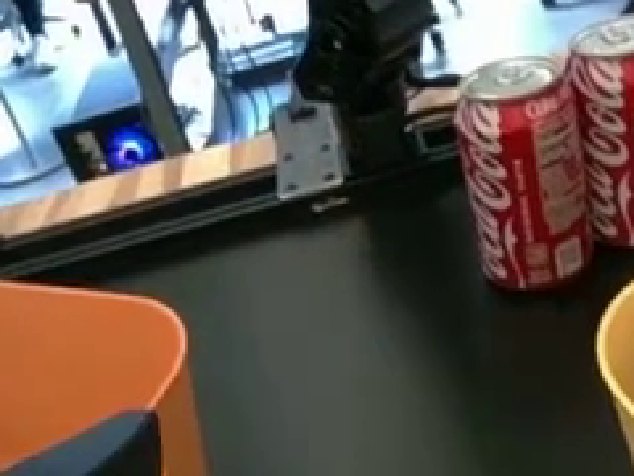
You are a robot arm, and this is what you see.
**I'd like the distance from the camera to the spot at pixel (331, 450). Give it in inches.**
18.5 in.

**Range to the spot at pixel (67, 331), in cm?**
42.7 cm.

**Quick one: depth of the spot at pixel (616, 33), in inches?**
21.1 in.

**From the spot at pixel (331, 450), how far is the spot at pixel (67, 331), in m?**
0.156 m.

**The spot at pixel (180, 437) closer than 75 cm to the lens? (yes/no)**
Yes.

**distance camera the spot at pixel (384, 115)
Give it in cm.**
65.6 cm.

